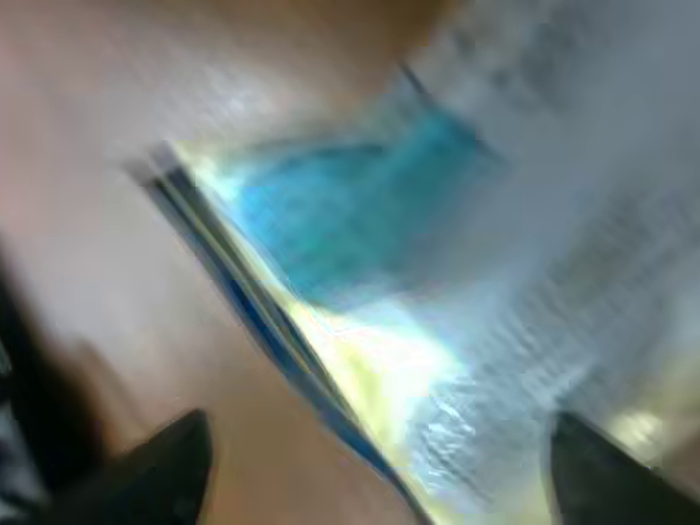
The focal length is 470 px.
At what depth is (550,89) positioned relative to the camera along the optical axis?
119 millimetres

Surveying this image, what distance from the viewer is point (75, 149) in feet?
0.82

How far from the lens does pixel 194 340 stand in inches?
8.43

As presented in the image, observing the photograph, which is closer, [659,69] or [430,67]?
[659,69]

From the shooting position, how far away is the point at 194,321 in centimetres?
21.3

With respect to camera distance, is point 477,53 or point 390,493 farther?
point 390,493

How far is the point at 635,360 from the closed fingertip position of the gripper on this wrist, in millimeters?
70

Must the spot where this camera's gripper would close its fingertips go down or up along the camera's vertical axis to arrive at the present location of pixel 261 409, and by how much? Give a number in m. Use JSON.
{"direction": "down", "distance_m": 0.025}

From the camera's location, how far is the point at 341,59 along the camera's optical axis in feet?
0.51

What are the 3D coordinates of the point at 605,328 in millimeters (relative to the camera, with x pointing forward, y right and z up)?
(118, 66, -17)

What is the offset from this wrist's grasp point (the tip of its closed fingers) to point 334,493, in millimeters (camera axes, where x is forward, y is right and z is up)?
(84, -11, -53)

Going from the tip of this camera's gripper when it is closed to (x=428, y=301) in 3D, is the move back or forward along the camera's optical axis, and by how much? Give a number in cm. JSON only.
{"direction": "forward", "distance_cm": 4.8}

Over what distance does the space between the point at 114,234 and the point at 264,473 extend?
0.445ft

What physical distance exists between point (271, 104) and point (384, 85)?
0.155ft

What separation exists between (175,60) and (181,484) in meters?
0.18

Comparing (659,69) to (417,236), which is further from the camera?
(417,236)

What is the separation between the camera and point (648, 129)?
10.8 centimetres

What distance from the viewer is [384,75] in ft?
0.48

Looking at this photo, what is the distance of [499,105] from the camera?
4.99 inches

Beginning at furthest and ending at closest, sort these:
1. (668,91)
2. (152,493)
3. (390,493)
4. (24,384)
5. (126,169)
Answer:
(24,384), (126,169), (390,493), (668,91), (152,493)

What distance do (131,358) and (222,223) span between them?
0.330 ft

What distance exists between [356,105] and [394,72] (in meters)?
0.02

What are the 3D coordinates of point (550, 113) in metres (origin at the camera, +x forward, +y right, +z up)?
(0.120, 0.052, 0.039)

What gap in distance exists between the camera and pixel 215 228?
0.639ft

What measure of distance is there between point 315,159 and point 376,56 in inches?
1.52

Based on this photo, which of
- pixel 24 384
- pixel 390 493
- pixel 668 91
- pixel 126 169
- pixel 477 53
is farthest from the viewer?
pixel 24 384

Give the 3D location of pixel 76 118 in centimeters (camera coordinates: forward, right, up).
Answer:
(24.6, -13.8, 7.3)
